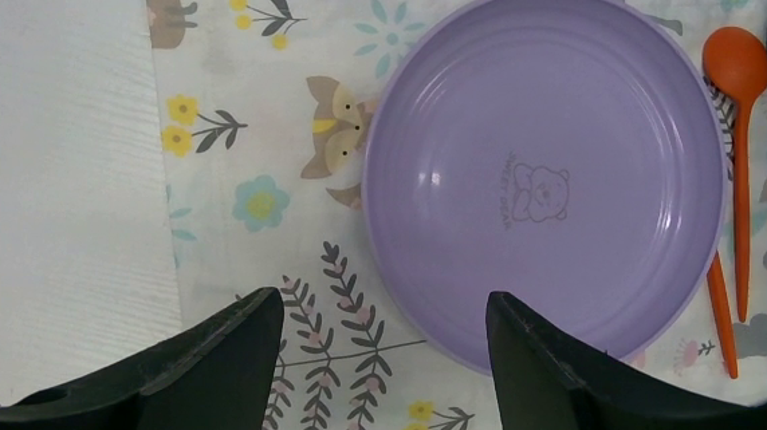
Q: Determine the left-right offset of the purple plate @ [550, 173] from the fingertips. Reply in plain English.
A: For the fingers to line up with the purple plate, the hand should shift 3.3 inches to the right.
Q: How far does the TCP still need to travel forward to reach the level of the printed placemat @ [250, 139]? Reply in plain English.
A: The along-axis distance from the fingertips to the printed placemat works out to 4.5 inches.
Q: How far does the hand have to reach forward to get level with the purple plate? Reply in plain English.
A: The fingertips would draw even with the purple plate after a forward move of 4.9 inches.
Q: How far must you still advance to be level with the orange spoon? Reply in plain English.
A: The approach depth from the fingertips to the orange spoon is about 5.7 inches.
